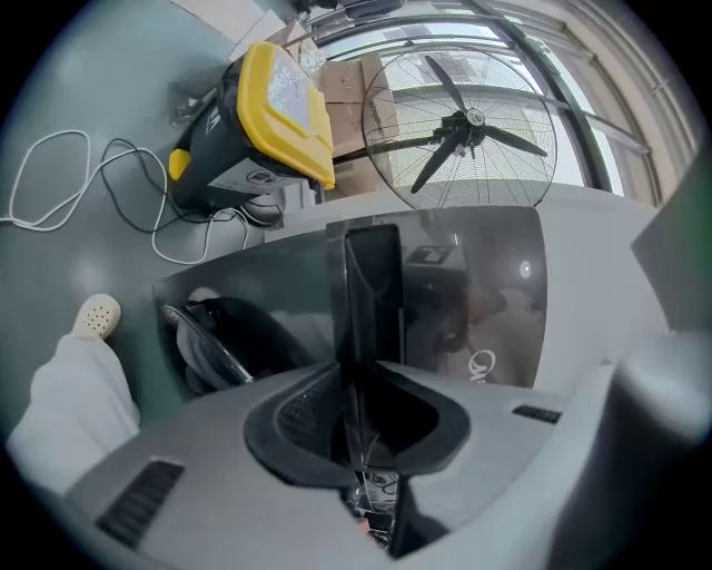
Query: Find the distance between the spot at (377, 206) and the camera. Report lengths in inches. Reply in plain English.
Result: The range from the camera to the spot at (377, 206) is 32.8 inches.
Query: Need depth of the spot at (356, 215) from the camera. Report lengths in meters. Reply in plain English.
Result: The depth of the spot at (356, 215) is 0.870 meters.
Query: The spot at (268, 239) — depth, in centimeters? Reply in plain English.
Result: The distance from the camera to the spot at (268, 239) is 88.7 centimeters.
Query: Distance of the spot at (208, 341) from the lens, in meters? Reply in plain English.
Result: The distance between the lens and the spot at (208, 341) is 0.126 meters.
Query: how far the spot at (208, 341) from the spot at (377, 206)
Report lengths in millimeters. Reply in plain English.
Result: The distance from the spot at (208, 341) to the spot at (377, 206) is 883 millimeters.
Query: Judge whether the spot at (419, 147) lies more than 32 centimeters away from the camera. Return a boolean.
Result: True
